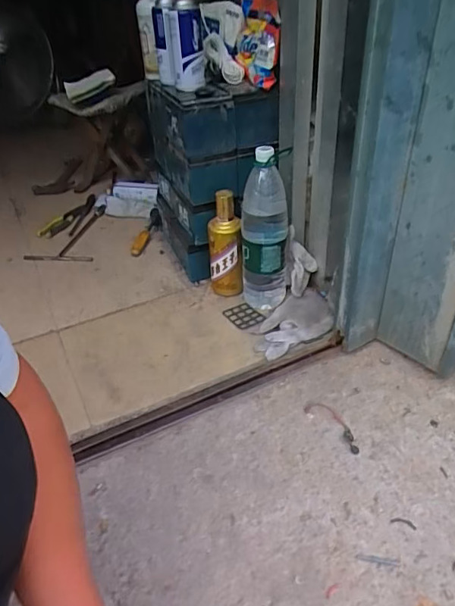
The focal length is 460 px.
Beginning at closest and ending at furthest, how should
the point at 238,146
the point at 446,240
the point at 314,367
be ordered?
the point at 446,240, the point at 314,367, the point at 238,146

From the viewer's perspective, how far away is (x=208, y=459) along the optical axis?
0.709 m

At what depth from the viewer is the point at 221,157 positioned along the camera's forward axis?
91.9cm

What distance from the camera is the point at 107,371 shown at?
2.769ft

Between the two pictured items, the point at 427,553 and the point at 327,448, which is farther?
the point at 327,448

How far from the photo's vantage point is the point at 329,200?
921 mm

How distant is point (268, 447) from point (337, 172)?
516 millimetres

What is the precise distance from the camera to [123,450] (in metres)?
0.716

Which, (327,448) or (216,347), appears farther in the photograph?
(216,347)

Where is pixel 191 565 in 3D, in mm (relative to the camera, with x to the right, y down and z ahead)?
(-47, 342, 602)

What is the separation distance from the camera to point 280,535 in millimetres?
632

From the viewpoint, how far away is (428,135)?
0.657m

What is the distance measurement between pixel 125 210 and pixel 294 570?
1.026 metres

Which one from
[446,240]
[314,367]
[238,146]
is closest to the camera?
[446,240]

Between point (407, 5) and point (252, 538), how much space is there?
71.7cm

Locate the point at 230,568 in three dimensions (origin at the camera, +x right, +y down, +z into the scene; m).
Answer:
(0.003, 0.344, 0.599)

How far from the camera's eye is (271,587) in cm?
58.7

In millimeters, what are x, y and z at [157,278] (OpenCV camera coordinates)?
(-163, -57, 1074)

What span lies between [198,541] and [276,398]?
0.852ft

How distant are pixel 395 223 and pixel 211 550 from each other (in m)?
0.552

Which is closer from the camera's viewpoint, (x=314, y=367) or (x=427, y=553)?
(x=427, y=553)

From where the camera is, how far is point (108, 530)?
630mm

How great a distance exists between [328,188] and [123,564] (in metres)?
0.729
